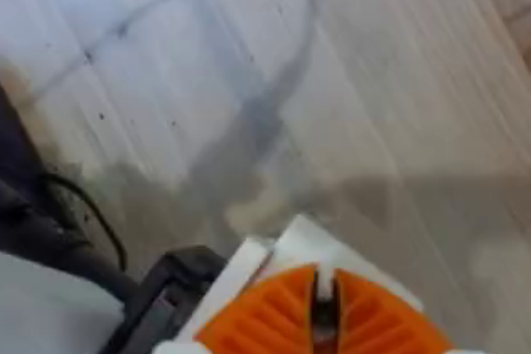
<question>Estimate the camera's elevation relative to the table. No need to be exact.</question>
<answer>0.38 m</answer>
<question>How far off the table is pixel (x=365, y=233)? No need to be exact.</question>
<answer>0.00 m</answer>
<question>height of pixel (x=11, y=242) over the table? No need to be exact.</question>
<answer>0.19 m</answer>
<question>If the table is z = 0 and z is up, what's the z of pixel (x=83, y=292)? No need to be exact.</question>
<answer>0.21 m</answer>
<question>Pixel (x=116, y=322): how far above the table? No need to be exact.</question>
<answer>0.20 m</answer>
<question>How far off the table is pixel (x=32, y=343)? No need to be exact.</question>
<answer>0.22 m</answer>
